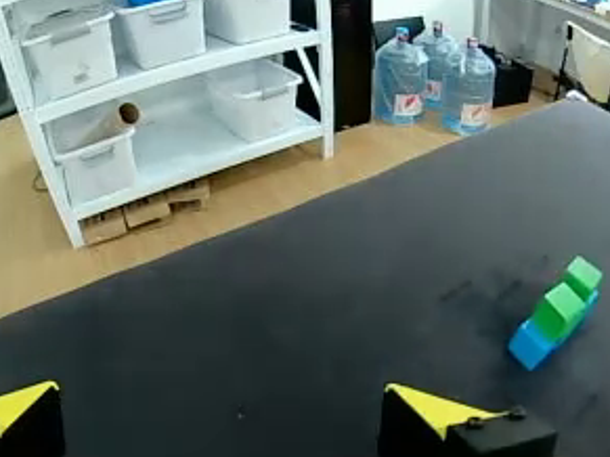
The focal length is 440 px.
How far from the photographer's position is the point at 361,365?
332 mm

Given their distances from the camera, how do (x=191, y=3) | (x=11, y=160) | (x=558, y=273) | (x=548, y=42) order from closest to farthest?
(x=558, y=273) → (x=191, y=3) → (x=11, y=160) → (x=548, y=42)

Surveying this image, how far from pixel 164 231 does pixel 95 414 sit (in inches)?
52.92

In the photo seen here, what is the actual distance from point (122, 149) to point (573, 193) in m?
1.352

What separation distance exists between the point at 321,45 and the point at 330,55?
0.196 ft

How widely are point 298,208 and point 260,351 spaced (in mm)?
185

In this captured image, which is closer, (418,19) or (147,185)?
(147,185)

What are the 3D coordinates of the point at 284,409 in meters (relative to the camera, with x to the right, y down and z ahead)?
(-0.011, 0.131, 0.302)

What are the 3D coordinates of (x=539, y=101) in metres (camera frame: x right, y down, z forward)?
(1.524, -0.779, 2.445)

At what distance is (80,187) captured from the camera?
1.424 m

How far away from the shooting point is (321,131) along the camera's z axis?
6.089 ft

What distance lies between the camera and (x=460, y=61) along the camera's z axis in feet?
6.415

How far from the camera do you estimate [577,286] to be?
0.316 meters

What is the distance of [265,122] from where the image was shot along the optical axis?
169.6cm

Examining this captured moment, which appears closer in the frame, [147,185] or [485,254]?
[485,254]

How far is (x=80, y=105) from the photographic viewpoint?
123.0cm

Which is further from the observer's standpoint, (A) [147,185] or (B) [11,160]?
(B) [11,160]

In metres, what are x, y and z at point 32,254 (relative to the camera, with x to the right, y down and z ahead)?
(-1.044, 0.104, 1.471)

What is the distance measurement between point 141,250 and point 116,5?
2.899 feet

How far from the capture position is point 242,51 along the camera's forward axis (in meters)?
1.438

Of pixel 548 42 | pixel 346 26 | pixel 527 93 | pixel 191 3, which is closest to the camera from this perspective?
pixel 191 3

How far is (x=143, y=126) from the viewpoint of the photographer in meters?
1.845

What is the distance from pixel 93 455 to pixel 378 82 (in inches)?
83.42
